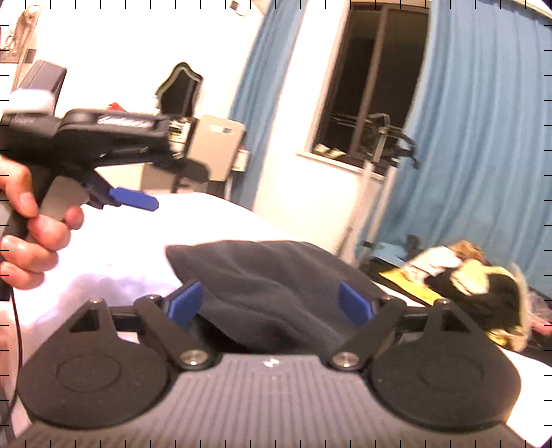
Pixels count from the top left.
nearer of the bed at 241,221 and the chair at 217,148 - The bed
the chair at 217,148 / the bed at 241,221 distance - 0.77 meters
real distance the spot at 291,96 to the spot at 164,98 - 0.94 meters
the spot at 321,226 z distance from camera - 1.73 meters
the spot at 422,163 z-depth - 1.25 meters
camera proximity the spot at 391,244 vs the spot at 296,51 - The spot at 391,244
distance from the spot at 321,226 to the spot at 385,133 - 0.81 meters
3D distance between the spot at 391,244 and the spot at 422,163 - 0.50 meters
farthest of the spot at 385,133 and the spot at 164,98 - The spot at 164,98
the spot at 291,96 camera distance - 1.80 meters
